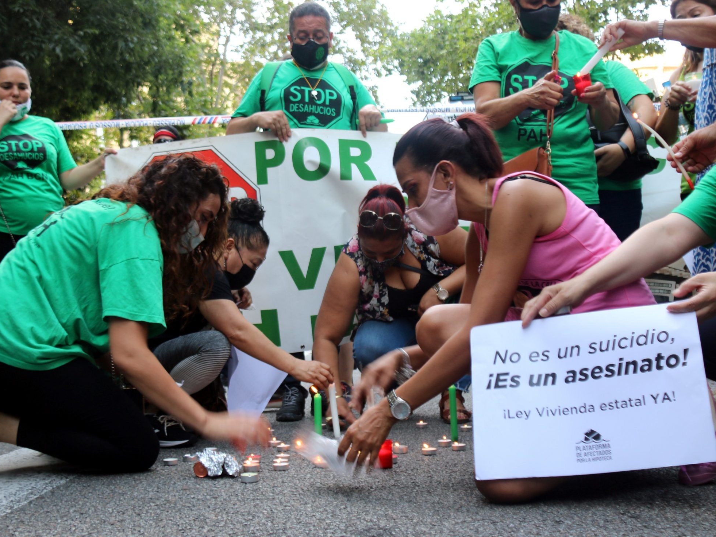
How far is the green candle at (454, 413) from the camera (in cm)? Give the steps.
Edge pixels: (452, 384), (454, 442)
True size ≈ 23.4 cm
Size in the image = √((454 - 452)² + (442 - 384)²) = 58 px
Focal length ≈ 810 px
Distance from the camera = focal length · true size / size in the image = 810 · 23.4 / 58 = 326.8 cm
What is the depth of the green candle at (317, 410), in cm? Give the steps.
Edge pixels: (316, 388), (319, 434)
True size ≈ 18.0 cm
Size in the image = √((319 - 316)² + (434 - 388)²) = 46 px
Distance from the camera = focal length · true size / size in the image = 810 · 18.0 / 46 = 317.0 cm
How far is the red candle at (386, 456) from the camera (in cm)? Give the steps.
Edge pixels: (385, 439), (386, 469)
True size ≈ 10.2 cm
Size in the image = √((386 - 385)² + (469 - 439)²) = 30 px
Distance from the camera = focal length · true size / size in the image = 810 · 10.2 / 30 = 275.4 cm
